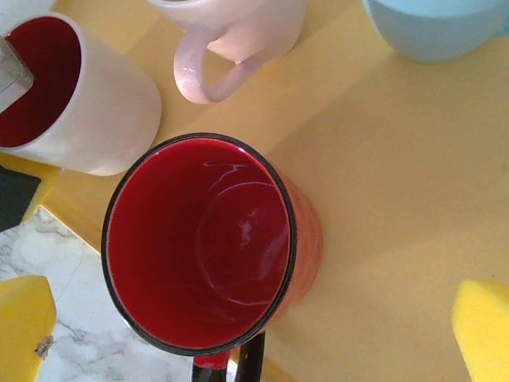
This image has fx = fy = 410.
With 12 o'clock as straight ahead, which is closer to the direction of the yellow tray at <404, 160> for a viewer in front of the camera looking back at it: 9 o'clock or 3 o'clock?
9 o'clock
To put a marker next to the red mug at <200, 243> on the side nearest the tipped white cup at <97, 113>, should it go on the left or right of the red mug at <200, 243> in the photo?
Left
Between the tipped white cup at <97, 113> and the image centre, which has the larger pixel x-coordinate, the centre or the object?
The centre
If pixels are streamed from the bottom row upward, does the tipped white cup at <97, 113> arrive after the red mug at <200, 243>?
Yes
